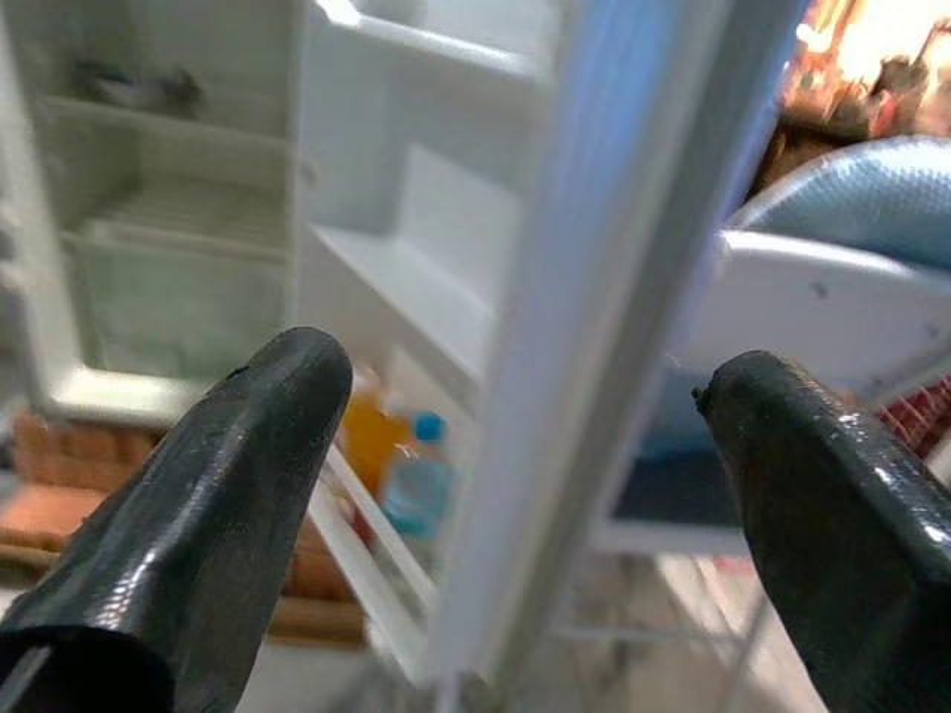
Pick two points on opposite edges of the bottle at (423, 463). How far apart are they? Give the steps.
Physical size ≈ 12.6 cm
Opposite edges: (404, 540), (436, 414)
Apparent size = √((436 − 404)² + (540 − 414)²) = 130 px
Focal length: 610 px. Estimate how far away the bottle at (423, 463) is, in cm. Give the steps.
Depth = focal length × physical size ÷ apparent size = 610 × 12.6 ÷ 130 = 59.1 cm
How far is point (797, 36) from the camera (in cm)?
28.6
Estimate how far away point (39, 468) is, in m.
0.89
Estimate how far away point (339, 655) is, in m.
0.88
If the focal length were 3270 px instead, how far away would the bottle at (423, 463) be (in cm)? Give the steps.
Depth = focal length × physical size ÷ apparent size = 3270 × 12.6 ÷ 130 = 316.9 cm
